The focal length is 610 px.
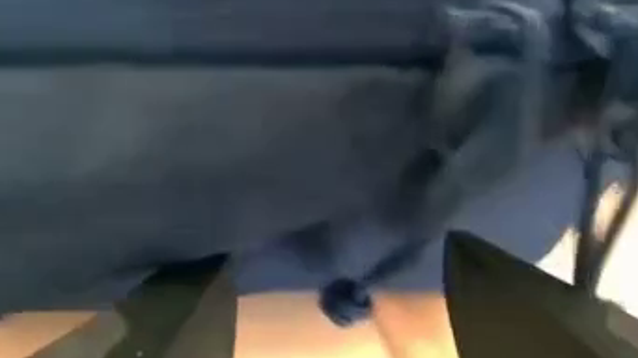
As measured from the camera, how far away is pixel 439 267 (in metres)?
0.119

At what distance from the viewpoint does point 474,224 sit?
0.108 m

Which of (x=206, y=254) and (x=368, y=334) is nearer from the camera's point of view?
(x=206, y=254)

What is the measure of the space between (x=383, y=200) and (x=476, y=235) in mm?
24

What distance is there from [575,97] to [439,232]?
31 millimetres

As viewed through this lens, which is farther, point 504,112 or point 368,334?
point 368,334

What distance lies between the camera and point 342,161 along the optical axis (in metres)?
0.090

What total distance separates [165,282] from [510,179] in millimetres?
53

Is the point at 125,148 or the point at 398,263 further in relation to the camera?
the point at 398,263

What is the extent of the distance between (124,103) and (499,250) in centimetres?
6.1

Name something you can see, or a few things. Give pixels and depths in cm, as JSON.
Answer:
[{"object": "zipper pulls", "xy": [625, 69], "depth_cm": 8.5}]

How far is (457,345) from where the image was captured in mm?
101

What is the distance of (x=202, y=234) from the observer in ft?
0.295

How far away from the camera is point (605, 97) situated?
8.8 centimetres

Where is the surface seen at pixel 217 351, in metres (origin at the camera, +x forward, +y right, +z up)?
(0.084, -0.014, -0.024)

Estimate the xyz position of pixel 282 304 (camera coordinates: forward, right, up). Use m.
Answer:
(0.133, -0.008, -0.027)

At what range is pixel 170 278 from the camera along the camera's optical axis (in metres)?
0.082

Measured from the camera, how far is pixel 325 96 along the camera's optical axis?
0.084m
